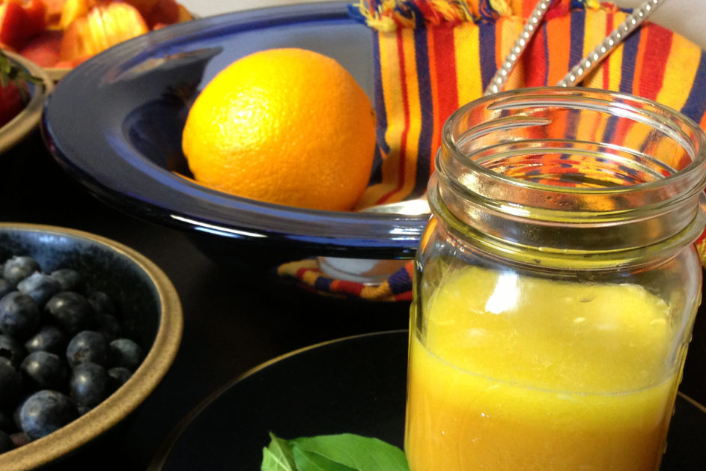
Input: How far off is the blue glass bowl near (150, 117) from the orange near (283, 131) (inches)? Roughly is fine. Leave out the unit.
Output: 3
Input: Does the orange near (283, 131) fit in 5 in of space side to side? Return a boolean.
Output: True
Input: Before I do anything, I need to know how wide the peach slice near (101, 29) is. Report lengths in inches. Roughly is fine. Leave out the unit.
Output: 1
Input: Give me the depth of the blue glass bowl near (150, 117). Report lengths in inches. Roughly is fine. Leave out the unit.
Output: 20
